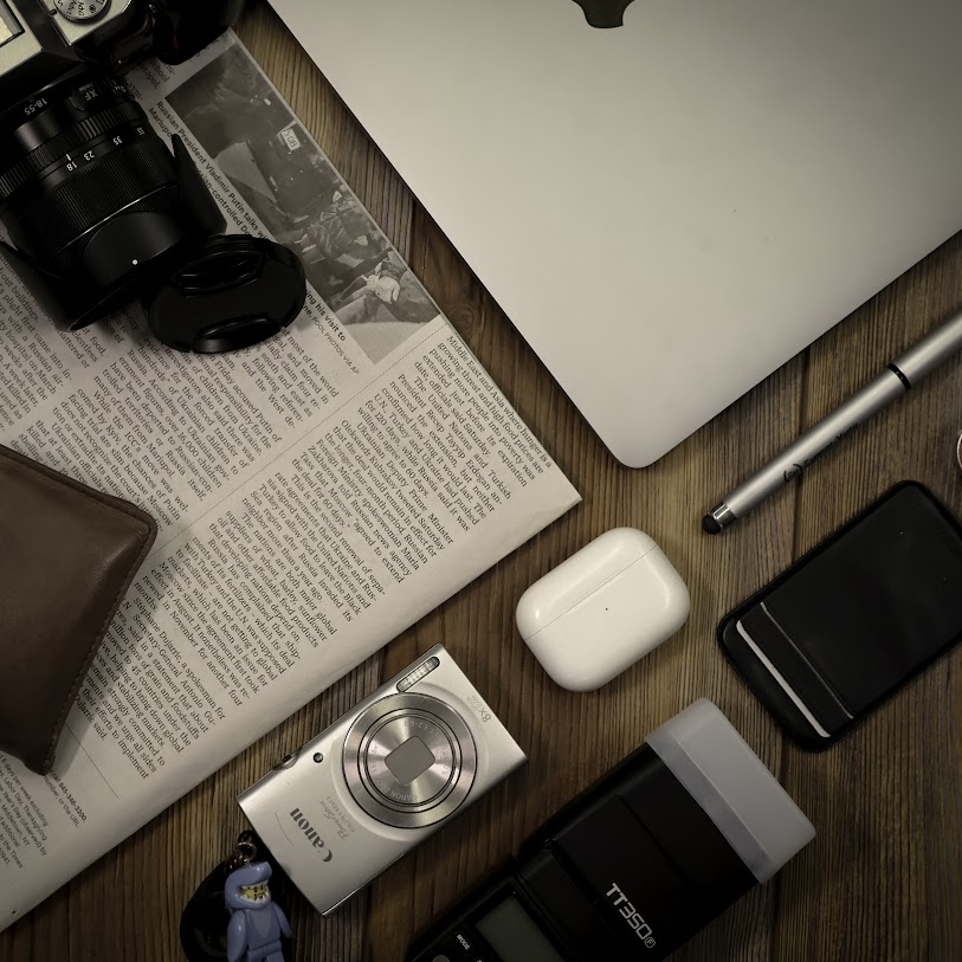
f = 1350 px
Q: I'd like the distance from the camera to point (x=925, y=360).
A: About 52.1 cm.
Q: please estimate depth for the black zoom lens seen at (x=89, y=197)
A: About 46.1 cm.
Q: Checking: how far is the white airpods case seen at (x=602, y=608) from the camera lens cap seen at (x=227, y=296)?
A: About 18.2 cm.
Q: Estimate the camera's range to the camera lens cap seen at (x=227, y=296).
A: About 50.2 cm.
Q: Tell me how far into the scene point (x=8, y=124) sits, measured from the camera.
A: About 46.6 cm.
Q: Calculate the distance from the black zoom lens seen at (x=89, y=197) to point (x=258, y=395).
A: About 10.5 cm.
